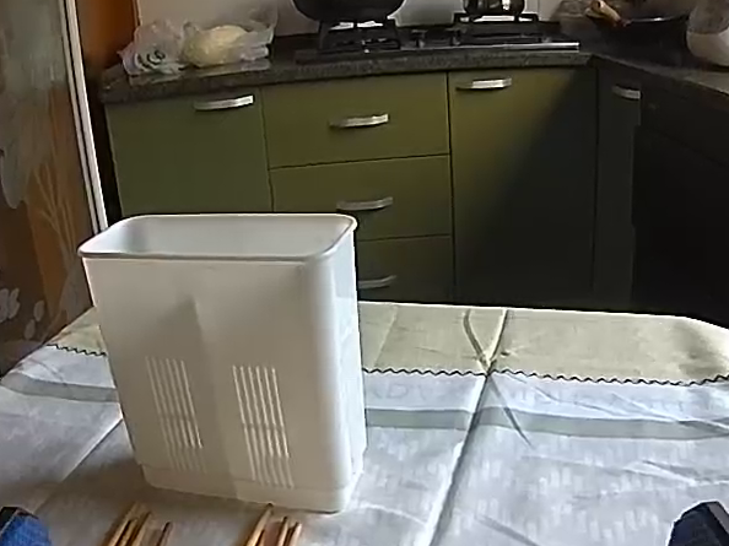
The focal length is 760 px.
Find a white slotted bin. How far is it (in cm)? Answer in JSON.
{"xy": [230, 317], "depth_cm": 37.6}
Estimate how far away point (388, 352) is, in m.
0.596
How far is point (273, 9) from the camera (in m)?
2.236
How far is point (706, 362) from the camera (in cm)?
53.2
